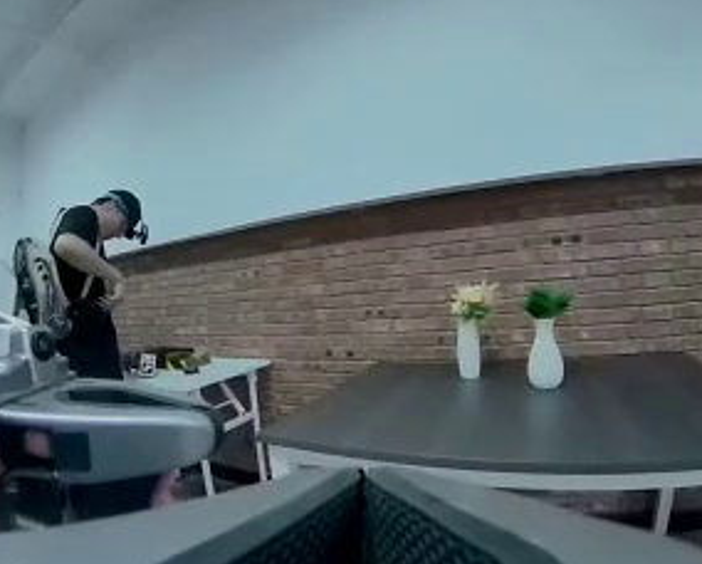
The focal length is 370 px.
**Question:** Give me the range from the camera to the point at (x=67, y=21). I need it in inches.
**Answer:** Roughly 87.2 in.

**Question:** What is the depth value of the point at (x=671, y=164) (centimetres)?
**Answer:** Roughly 100.7 cm.

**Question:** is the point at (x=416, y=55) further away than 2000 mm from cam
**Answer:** No.

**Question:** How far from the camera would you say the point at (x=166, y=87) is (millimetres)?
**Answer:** Roughly 2043 mm.

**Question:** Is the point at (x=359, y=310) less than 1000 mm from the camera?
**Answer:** No.

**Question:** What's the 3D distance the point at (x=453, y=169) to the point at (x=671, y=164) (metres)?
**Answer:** Roughly 0.779 m.

